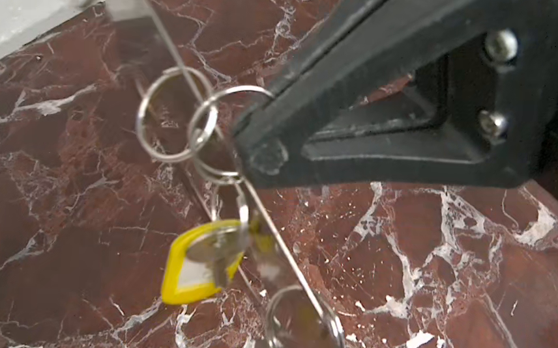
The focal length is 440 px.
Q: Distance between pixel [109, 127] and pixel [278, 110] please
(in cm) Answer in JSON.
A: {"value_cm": 44.6}
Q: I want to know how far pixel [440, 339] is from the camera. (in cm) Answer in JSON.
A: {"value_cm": 40.4}
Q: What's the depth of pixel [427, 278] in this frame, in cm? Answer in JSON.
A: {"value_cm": 43.4}
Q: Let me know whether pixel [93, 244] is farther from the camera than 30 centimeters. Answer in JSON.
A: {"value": true}
